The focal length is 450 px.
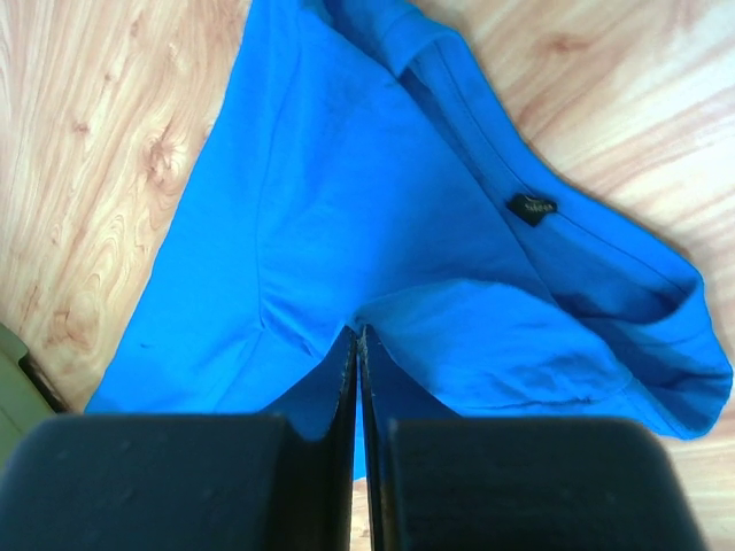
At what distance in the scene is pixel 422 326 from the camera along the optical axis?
0.711 ft

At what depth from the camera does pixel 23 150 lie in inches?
13.91

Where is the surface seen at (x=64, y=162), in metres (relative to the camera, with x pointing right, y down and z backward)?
(-0.228, -0.085, -0.336)

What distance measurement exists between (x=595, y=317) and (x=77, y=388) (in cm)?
61.9

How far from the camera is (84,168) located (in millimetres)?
329

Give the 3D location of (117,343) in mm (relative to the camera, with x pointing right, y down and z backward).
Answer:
(-252, 72, -454)

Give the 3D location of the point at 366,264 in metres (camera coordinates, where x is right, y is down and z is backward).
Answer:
(0.003, -0.005, -0.250)

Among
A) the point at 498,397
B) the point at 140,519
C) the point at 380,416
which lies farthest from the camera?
the point at 498,397

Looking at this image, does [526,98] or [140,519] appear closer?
[140,519]

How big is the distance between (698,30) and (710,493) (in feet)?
0.749

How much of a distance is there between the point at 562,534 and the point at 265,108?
22.0 centimetres

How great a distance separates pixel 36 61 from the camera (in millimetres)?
294

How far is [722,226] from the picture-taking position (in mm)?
171

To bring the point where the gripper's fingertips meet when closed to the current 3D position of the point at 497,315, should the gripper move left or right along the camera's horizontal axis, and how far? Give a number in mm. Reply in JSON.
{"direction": "right", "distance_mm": 65}

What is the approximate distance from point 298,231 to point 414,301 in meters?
0.083

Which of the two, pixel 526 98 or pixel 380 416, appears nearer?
pixel 380 416

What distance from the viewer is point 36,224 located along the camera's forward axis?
0.405 m

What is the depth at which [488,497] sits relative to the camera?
0.030 meters

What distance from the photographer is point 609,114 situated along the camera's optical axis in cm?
16.9

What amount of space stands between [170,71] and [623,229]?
246 millimetres

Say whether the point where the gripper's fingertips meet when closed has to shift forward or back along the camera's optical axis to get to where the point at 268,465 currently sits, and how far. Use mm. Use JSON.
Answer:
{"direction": "back", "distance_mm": 117}

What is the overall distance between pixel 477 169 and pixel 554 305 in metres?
0.070

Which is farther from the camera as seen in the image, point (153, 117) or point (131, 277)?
point (131, 277)

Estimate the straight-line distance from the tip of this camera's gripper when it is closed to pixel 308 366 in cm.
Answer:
18.3

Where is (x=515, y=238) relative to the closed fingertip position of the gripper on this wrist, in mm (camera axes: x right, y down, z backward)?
(71, -36, -54)

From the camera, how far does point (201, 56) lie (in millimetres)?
235

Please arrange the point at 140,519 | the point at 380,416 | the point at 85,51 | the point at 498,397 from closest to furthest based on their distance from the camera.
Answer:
the point at 140,519
the point at 380,416
the point at 498,397
the point at 85,51
